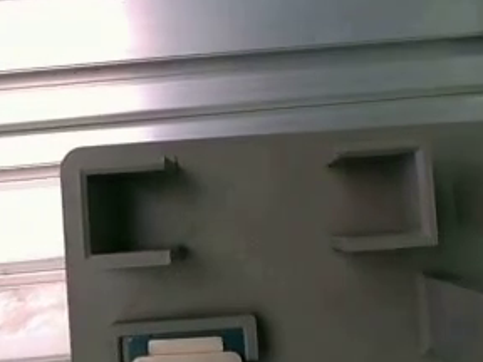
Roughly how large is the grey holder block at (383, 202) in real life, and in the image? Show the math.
Physical size ≈ 3.7 cm
Edges: (381, 144), (385, 250)
Apparent size = √((385 − 381)² + (250 − 144)²) = 106 px
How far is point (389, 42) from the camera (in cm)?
28.0
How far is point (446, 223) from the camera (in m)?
0.273
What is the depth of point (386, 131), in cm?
27.5
